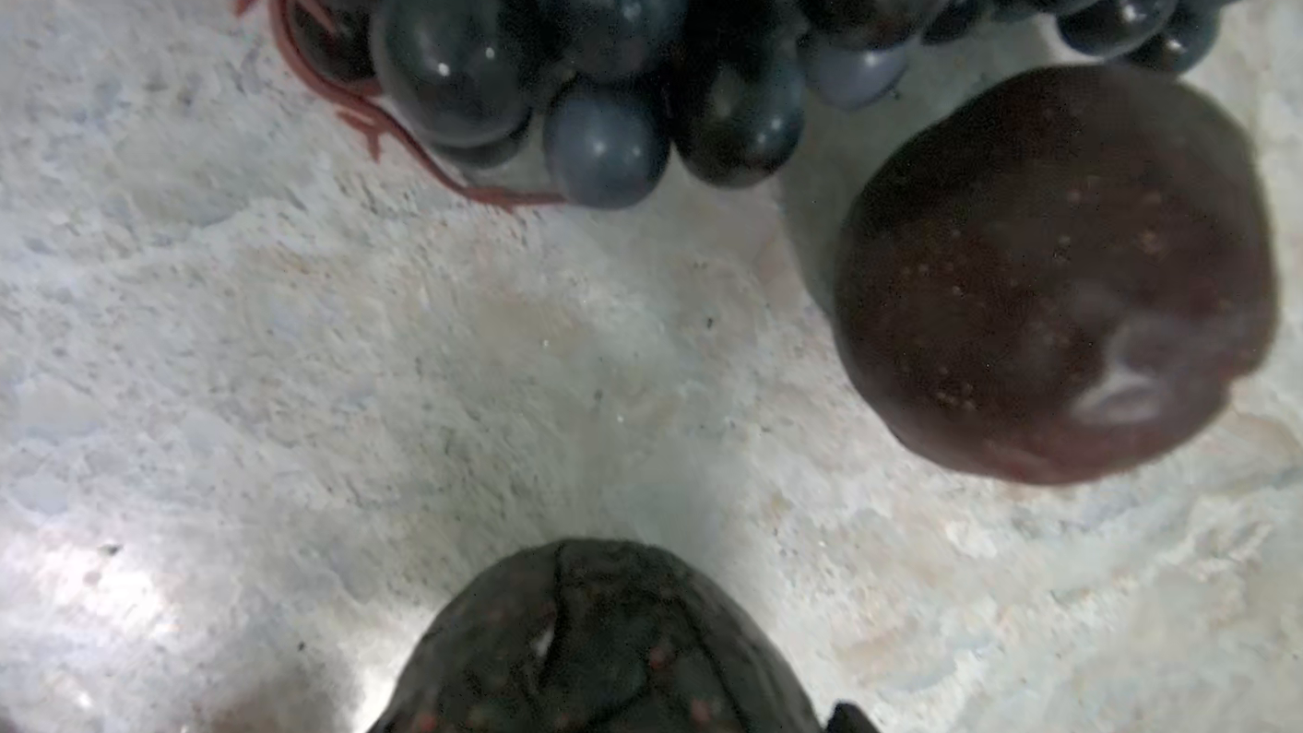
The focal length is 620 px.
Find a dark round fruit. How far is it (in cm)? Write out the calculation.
Position in the image: (1061, 291)
Endpoints: (1026, 73), (1078, 481)
Span in pixels = √((1078 − 1026)² + (481 − 73)²) = 411 px
True span ≈ 5.6 cm
Distance = focal length × true span ÷ span in pixels = 620 × 5.6 ÷ 411 = 8.4 cm
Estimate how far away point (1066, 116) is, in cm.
8.0
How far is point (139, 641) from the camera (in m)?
0.101
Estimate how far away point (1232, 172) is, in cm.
7.6
